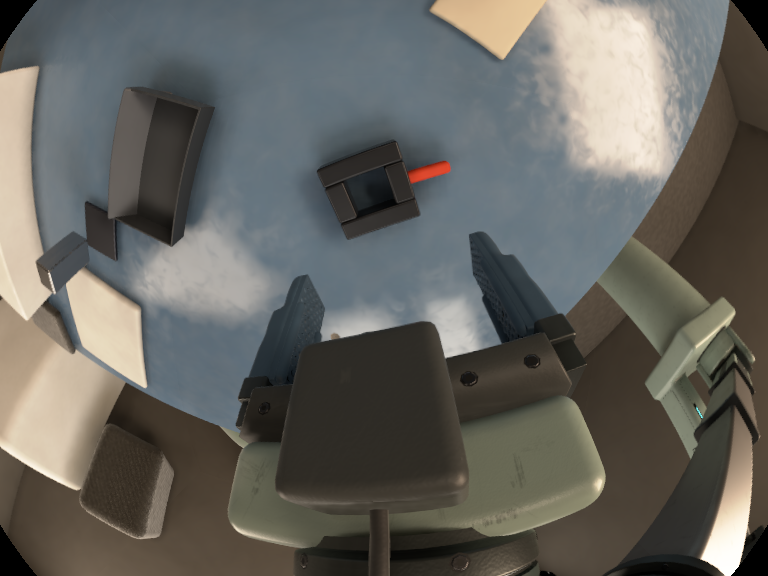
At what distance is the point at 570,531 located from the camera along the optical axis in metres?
1.097

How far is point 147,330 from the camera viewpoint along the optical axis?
0.414m

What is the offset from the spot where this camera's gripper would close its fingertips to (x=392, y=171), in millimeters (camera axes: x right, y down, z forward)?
(4, -113, 108)

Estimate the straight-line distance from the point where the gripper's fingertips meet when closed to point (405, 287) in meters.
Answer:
0.232

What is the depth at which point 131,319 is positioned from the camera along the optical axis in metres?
0.372

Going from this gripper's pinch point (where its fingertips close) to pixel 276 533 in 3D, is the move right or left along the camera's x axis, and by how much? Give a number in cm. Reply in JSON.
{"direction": "left", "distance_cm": 3.0}

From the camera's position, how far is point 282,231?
32.6 cm

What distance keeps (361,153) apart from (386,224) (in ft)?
0.279

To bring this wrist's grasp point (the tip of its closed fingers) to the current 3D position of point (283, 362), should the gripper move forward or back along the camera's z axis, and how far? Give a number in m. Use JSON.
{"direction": "back", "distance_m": 0.055}

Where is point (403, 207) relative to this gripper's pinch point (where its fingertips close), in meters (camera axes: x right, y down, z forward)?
(0.017, -0.080, 0.132)

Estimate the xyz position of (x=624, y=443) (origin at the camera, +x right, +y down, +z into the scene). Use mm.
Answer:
(1702, 1100, 1154)

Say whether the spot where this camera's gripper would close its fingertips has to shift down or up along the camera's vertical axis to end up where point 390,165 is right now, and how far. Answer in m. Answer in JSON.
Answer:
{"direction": "up", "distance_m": 0.119}

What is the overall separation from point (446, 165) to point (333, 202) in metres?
0.129

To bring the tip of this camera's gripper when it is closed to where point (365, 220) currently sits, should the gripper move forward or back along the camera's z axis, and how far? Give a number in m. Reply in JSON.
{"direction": "forward", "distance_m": 0.139}

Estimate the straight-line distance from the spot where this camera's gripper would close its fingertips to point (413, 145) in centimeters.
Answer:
19.3

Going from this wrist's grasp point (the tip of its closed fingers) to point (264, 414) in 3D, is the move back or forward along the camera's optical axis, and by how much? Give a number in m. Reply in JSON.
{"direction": "back", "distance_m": 0.087}

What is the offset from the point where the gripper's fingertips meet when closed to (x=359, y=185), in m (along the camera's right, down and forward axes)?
(-0.033, -0.110, 0.142)

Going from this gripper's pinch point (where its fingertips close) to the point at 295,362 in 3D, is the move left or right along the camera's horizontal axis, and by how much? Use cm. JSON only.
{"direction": "left", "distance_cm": 4.5}

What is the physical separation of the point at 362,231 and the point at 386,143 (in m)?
0.103

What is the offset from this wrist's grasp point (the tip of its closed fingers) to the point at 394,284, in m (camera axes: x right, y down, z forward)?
(0.010, 0.004, 0.227)
